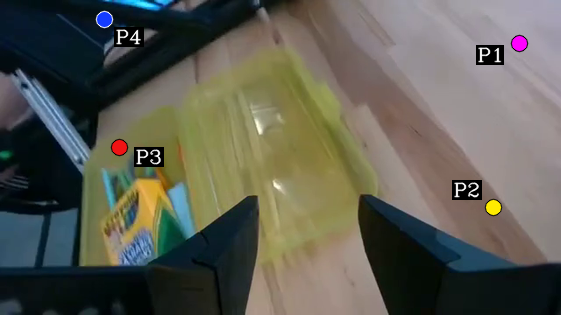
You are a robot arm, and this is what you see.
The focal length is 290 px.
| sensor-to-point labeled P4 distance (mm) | 356 |
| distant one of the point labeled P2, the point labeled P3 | point labeled P3 |
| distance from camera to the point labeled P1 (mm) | 234 |
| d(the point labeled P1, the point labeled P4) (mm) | 451 |
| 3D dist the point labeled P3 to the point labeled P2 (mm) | 405 |
